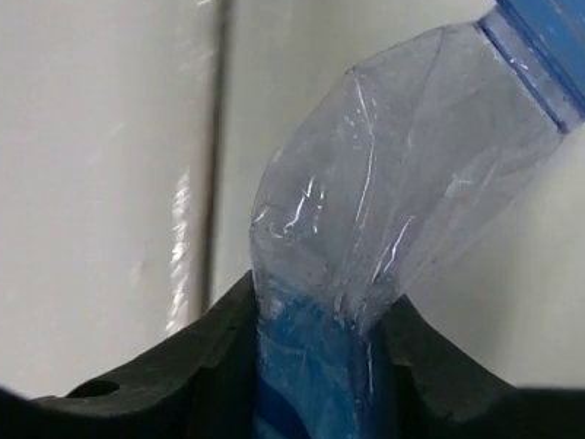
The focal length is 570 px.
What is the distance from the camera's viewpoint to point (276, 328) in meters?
0.114

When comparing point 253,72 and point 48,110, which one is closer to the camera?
point 253,72

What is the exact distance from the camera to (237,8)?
0.188 meters

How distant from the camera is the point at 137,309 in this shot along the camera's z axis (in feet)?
0.766

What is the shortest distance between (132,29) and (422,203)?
0.136 metres

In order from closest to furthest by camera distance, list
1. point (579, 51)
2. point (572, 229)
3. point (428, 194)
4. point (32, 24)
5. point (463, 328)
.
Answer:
point (579, 51) → point (428, 194) → point (572, 229) → point (463, 328) → point (32, 24)

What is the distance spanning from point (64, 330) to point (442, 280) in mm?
162

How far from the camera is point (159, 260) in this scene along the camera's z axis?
0.224m

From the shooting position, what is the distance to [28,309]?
0.842 ft

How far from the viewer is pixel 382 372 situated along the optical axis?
9.0cm

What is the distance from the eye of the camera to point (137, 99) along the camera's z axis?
21.0 cm

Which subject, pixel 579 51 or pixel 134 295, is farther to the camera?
pixel 134 295

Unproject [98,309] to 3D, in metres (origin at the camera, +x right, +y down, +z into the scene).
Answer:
(-0.079, 0.037, 0.241)

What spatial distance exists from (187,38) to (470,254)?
4.69 inches

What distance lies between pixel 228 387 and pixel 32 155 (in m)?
0.182

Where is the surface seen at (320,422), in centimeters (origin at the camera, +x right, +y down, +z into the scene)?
(0.5, 3.8, 10.7)

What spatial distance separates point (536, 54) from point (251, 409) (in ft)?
0.269

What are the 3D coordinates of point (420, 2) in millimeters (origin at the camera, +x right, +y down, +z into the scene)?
(39, -65, 168)

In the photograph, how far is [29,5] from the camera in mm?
216

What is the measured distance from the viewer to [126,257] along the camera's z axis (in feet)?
0.753

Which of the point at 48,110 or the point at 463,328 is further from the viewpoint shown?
the point at 48,110

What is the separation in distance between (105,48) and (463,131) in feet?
0.481

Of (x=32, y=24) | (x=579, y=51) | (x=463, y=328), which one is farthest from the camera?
(x=32, y=24)
